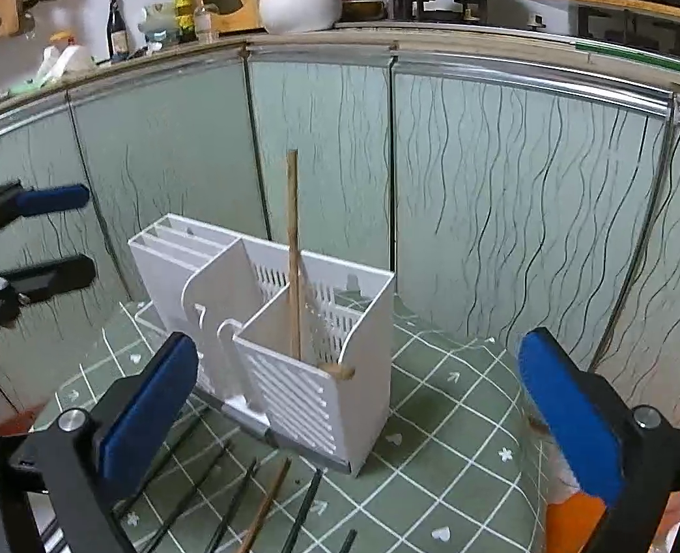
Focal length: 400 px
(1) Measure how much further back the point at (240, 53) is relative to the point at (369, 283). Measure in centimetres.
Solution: About 55.5 centimeters.
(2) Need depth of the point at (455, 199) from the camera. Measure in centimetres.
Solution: About 63.5 centimeters.
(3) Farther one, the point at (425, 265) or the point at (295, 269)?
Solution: The point at (425, 265).
